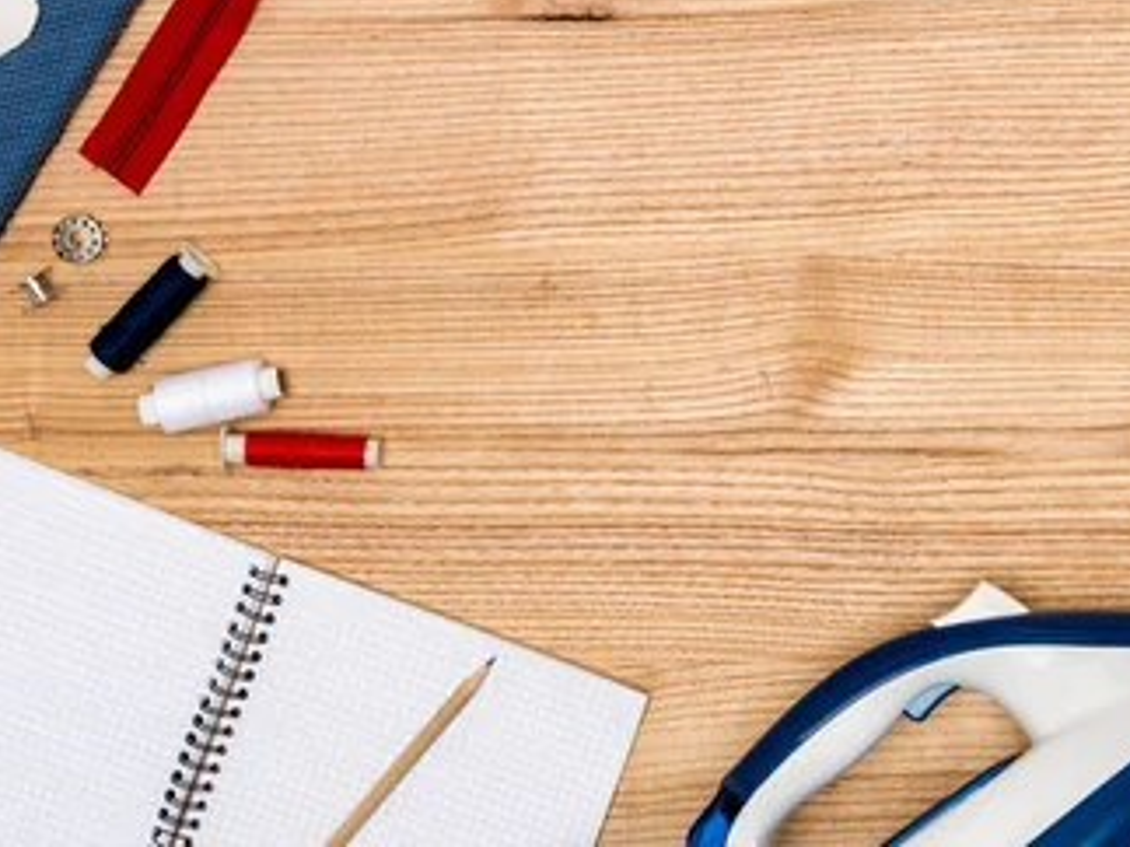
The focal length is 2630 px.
The width of the black thread spool near (152, 313) is two centimetres.
The width of the white thread spool near (211, 397) is two centimetres.
The object referred to as the white thread spool near (211, 397) is roughly five centimetres long.
